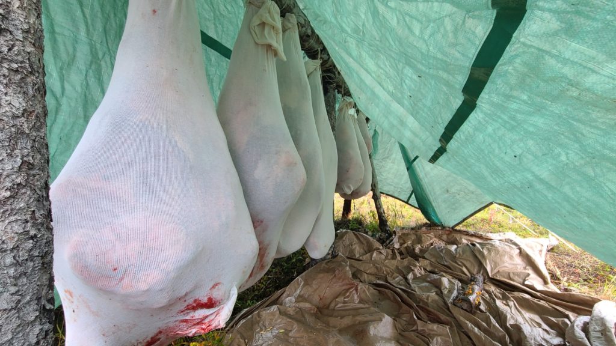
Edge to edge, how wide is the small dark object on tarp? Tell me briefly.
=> 9 cm or so.
